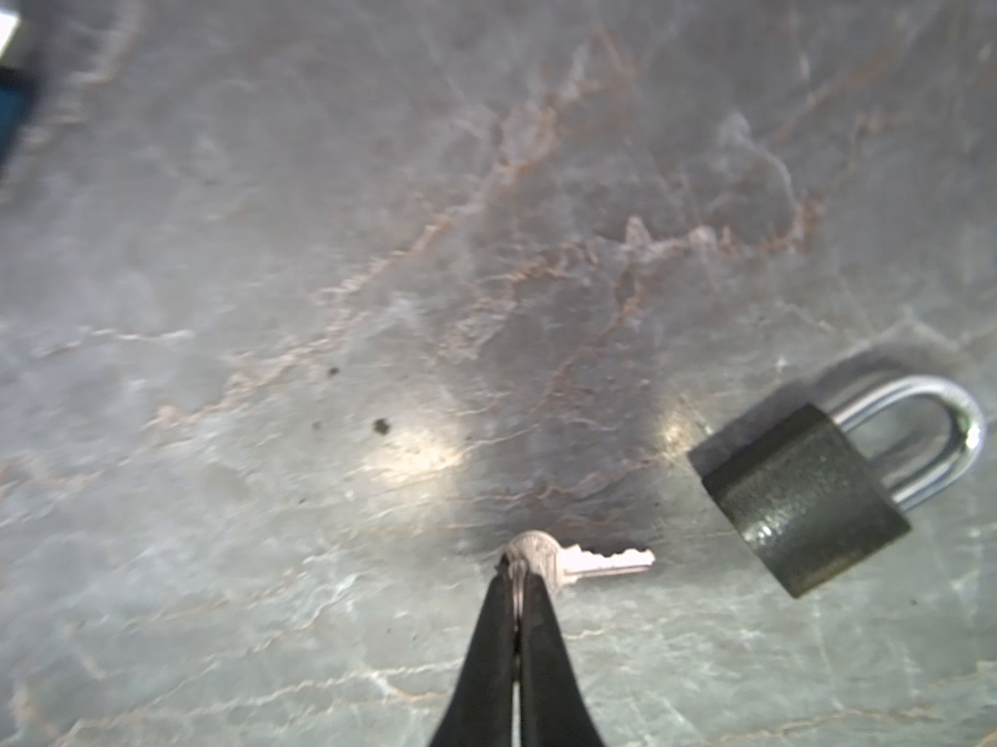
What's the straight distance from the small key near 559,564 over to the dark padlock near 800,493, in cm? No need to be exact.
6

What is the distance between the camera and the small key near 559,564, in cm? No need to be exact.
11

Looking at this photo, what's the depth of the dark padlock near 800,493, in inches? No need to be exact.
3

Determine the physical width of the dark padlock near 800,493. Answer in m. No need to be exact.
0.03

